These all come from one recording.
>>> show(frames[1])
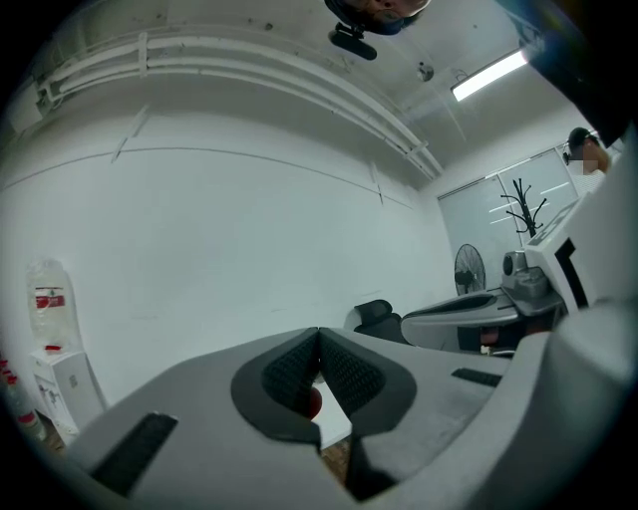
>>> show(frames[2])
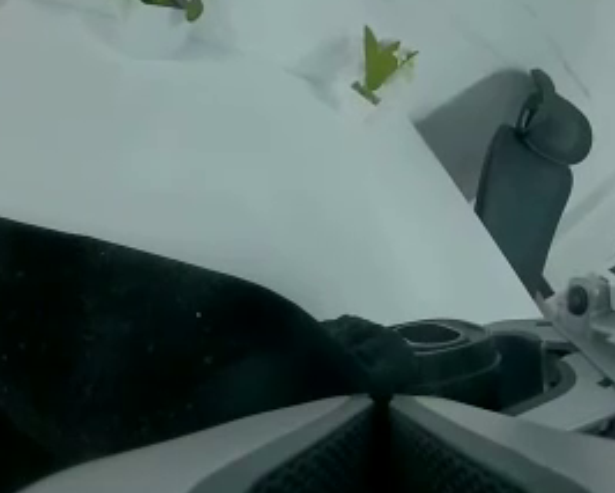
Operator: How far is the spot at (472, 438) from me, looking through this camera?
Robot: 7 centimetres
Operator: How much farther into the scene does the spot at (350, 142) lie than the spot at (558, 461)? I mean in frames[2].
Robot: 42 centimetres
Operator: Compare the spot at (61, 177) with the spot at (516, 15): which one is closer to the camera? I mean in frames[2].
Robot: the spot at (61, 177)
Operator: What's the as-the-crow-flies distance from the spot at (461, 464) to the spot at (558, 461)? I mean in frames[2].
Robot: 2 centimetres
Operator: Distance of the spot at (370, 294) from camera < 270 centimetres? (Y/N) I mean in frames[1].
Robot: Y
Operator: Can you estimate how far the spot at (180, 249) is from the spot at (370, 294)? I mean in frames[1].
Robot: 138 centimetres
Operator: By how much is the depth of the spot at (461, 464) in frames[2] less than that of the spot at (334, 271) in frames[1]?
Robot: 104 centimetres
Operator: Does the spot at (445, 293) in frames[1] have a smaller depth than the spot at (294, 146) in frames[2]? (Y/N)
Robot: N
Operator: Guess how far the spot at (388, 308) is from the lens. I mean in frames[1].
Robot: 110 centimetres
